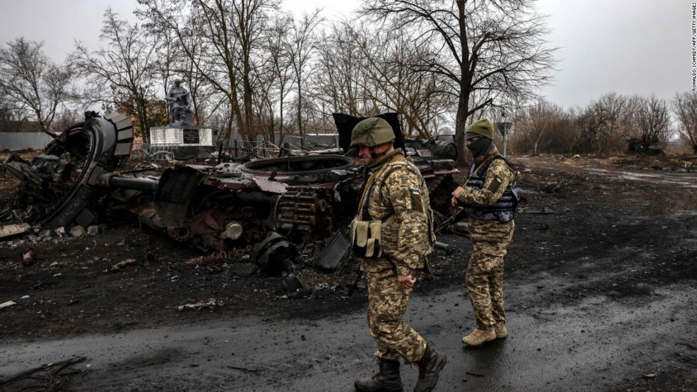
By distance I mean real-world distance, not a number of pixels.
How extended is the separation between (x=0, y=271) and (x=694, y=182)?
18841mm

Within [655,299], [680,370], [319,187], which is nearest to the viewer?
[680,370]

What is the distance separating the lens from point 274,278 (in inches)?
233

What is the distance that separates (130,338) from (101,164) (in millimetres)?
5890

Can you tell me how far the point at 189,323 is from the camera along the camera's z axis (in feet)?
14.8

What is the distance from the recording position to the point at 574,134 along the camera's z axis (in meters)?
37.2

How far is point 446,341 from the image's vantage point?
3895mm

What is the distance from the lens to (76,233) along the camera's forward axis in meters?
8.66

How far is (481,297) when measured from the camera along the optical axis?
3725 mm

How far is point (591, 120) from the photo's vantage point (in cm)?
3653

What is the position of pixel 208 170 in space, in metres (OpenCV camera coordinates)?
(-2.29, -0.42, 7.44)

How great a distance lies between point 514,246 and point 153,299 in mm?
5576

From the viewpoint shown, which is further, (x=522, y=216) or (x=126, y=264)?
(x=522, y=216)

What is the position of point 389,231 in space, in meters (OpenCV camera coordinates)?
(0.26, 0.22, 2.86)

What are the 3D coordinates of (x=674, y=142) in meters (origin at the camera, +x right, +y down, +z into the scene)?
(23.51, -3.85, 32.94)

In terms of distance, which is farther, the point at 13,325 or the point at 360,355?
the point at 13,325

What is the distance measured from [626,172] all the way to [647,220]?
35.2 feet

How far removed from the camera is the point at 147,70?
83.4 ft

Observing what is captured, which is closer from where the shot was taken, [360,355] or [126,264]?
[360,355]

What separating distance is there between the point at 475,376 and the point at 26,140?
3961 centimetres

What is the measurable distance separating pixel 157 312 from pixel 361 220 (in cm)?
303

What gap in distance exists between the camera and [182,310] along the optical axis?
4.89 meters

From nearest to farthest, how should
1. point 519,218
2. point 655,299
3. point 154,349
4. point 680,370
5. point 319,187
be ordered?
point 680,370, point 154,349, point 655,299, point 319,187, point 519,218
